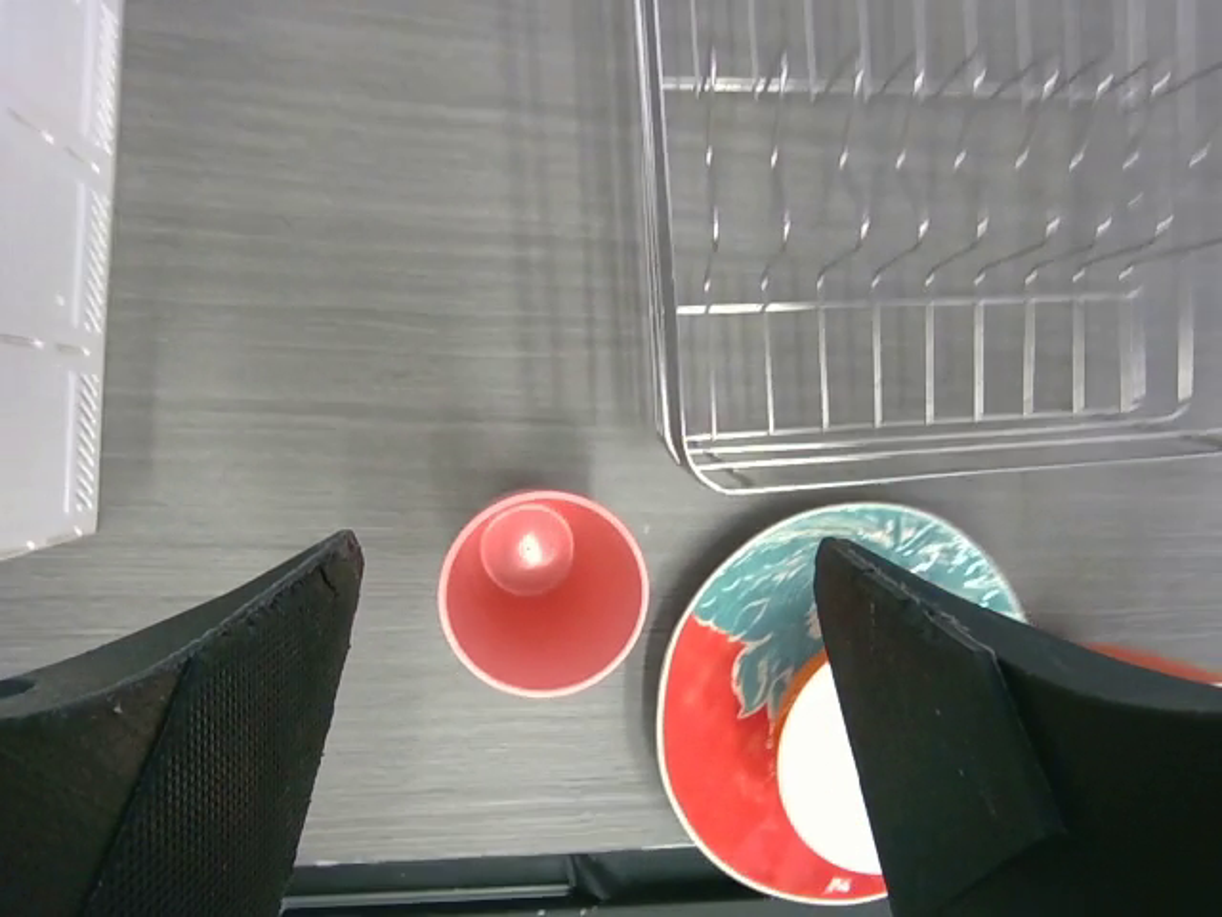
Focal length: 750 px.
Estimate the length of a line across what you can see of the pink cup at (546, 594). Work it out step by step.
Physical size ≈ 7.9 cm
Opposite edges: (440, 594), (646, 594)
Size in the image = 646 - 440 = 206 px
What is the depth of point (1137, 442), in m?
0.444
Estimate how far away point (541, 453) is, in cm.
38.1
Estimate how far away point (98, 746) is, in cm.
7.0
